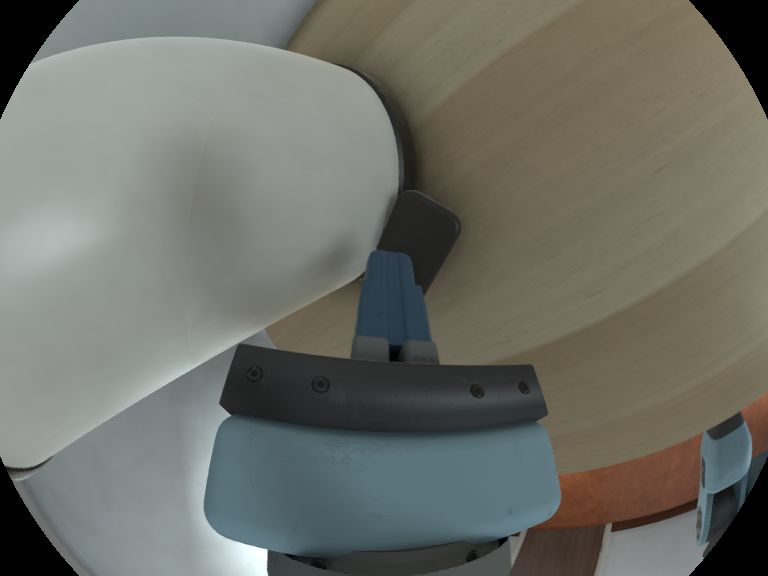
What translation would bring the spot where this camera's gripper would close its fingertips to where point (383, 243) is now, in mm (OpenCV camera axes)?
(0, -29, 52)

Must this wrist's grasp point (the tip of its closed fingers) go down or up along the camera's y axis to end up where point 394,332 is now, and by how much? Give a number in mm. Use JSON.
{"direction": "down", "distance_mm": 19}

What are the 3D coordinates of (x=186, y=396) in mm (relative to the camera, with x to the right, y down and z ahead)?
(-1165, 640, 1074)

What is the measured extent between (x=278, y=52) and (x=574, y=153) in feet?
0.65

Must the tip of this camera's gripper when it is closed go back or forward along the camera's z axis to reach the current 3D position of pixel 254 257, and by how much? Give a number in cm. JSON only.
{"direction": "back", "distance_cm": 2.9}

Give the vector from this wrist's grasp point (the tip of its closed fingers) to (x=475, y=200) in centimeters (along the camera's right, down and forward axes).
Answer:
(6.9, -6.2, 4.3)

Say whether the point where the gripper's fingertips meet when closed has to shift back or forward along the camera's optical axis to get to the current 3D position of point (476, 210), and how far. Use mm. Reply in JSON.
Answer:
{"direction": "forward", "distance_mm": 45}

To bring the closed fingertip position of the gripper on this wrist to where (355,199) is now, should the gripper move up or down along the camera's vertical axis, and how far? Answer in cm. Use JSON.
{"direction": "up", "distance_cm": 4.9}

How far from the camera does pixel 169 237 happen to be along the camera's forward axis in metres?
0.07

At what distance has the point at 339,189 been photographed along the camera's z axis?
0.427 feet

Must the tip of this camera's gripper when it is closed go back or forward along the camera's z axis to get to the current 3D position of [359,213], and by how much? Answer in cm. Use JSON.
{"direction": "forward", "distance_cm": 2.2}

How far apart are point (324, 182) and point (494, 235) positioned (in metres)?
0.13

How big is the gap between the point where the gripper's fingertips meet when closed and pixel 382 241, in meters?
0.06

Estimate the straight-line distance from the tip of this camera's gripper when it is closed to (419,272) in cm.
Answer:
5.1

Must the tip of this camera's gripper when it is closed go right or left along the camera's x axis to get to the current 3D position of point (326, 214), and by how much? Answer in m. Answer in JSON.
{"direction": "left", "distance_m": 0.031}

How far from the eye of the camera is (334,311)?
1.051ft

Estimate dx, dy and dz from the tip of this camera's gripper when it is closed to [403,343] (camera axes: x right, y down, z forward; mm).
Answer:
(6, 22, -50)

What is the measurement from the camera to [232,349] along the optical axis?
4.587 ft

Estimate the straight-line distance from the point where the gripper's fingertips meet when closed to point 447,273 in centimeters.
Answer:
9.7

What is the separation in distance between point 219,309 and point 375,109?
0.521 feet
